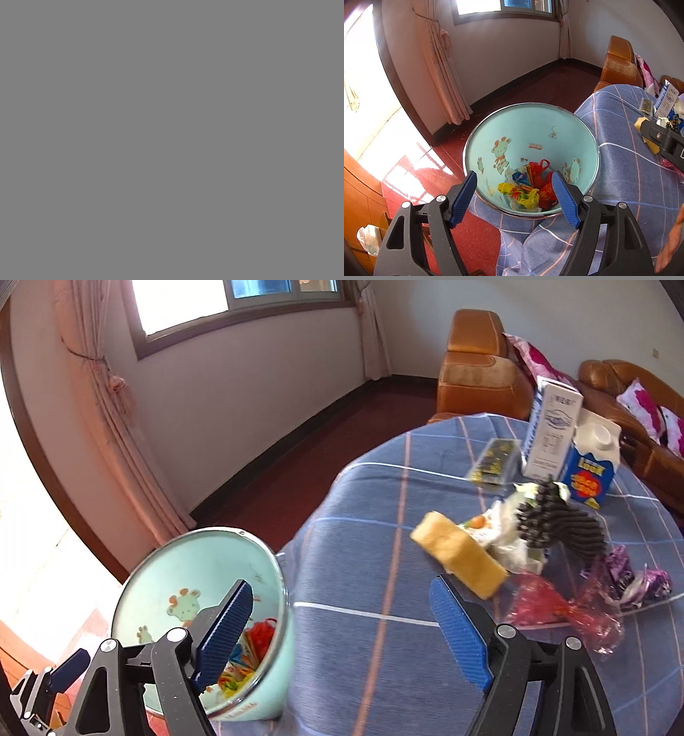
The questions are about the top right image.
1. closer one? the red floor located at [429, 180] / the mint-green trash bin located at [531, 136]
The mint-green trash bin.
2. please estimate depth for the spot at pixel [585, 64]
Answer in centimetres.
Around 196.0 centimetres.
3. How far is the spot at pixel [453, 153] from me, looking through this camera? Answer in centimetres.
Around 94.2 centimetres.
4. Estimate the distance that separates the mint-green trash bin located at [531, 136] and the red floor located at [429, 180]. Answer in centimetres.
Around 88.6 centimetres.
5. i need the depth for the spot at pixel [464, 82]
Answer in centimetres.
Around 96.9 centimetres.
